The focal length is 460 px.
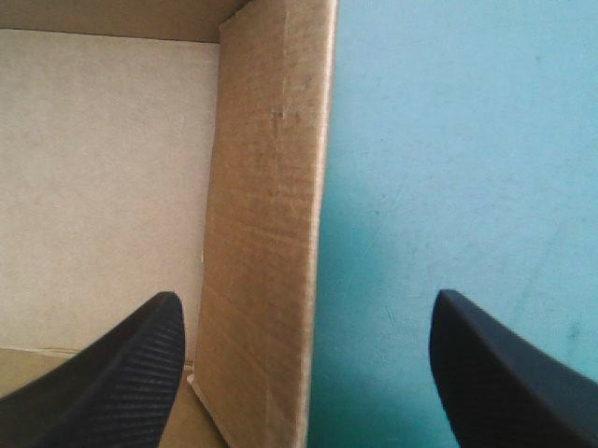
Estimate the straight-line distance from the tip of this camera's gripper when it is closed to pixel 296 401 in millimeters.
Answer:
32

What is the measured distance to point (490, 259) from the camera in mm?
242

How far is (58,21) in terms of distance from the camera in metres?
0.233

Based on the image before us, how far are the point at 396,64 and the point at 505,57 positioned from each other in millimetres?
56

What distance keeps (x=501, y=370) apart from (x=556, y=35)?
0.714ft

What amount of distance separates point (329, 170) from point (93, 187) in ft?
0.410

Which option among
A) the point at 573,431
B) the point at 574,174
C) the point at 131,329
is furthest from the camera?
the point at 574,174

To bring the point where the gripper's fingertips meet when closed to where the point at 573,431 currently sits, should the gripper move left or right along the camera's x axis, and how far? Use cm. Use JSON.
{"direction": "right", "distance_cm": 3.5}

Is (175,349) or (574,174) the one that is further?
(574,174)

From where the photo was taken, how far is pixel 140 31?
0.235 metres

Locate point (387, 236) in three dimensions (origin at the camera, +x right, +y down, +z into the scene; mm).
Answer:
(47, 18, 243)

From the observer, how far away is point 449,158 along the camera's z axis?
0.795 feet

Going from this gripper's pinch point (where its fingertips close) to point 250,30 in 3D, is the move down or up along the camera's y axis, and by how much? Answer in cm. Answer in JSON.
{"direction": "up", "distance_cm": 10.2}

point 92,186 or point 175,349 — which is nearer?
point 175,349

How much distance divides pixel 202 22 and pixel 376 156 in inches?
4.26

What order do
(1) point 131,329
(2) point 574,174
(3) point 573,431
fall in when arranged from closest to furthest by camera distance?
(3) point 573,431 → (1) point 131,329 → (2) point 574,174

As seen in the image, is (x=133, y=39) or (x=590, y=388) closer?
(x=590, y=388)

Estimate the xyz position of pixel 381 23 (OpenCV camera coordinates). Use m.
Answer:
(0.044, -0.093, 0.242)

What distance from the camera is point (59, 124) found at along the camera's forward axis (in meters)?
0.247

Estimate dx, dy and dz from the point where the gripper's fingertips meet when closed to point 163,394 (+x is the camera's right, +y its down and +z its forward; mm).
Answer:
(-32, 12, -15)

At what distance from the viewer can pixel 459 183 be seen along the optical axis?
242 mm

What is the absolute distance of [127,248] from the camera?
0.806 ft

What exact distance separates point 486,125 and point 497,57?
0.117 feet

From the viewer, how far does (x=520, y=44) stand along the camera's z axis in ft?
0.790

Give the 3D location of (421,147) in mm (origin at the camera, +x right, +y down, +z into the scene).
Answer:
(65, -29, 242)

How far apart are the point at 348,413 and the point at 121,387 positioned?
0.188 metres

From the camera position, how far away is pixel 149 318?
0.101m
